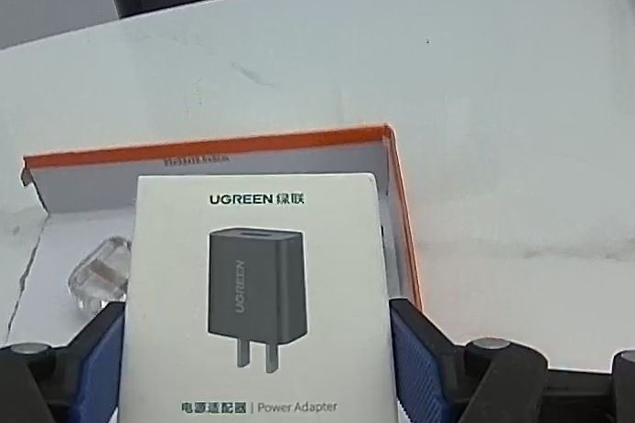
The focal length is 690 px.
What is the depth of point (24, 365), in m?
0.092
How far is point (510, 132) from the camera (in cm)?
43.7
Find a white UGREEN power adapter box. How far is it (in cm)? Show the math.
Location: (257, 389)
Endpoints: (125, 340), (390, 336)
Apparent size = √((390 − 125)² + (340 − 336)²) = 265 px
Physical size ≈ 5.0 cm
Depth = focal length × physical size / apparent size = 690 × 5.0 / 265 = 13.0 cm
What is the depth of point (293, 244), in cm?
13.7
